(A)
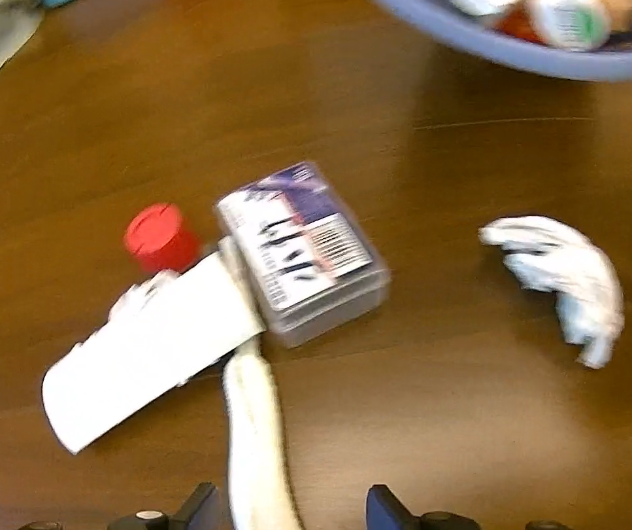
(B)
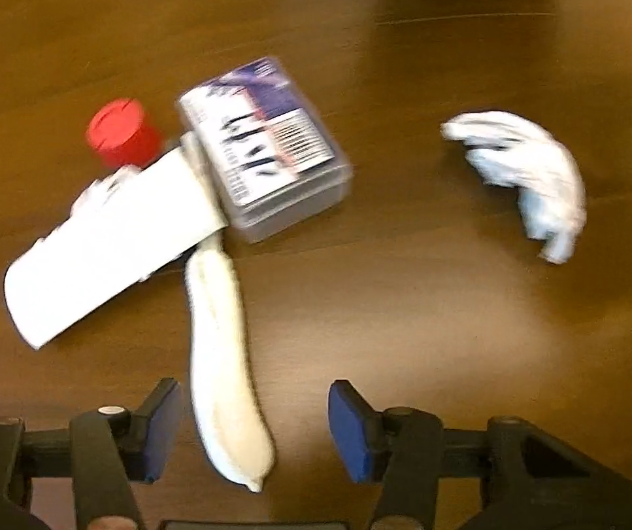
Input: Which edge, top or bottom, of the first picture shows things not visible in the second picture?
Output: Top.
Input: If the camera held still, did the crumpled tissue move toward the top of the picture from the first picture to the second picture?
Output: Yes.
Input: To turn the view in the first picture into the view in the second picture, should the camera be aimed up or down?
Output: Down.
